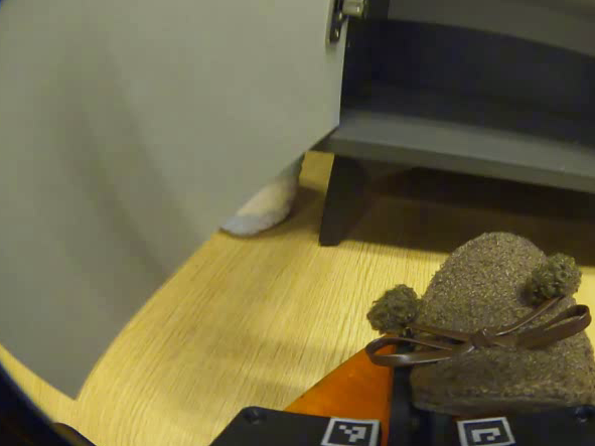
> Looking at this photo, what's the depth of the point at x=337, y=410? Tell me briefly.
The distance from the camera to the point at x=337, y=410 is 8.9cm.
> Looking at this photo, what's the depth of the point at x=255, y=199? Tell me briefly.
The distance from the camera to the point at x=255, y=199 is 31.3cm.
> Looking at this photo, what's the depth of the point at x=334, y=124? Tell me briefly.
The distance from the camera to the point at x=334, y=124 is 23.5cm.
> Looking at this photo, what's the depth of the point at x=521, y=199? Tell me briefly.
The distance from the camera to the point at x=521, y=199 is 35.0cm.
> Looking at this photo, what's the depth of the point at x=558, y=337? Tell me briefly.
The distance from the camera to the point at x=558, y=337 is 8.2cm.
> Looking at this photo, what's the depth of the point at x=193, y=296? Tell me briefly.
The distance from the camera to the point at x=193, y=296 is 27.8cm.
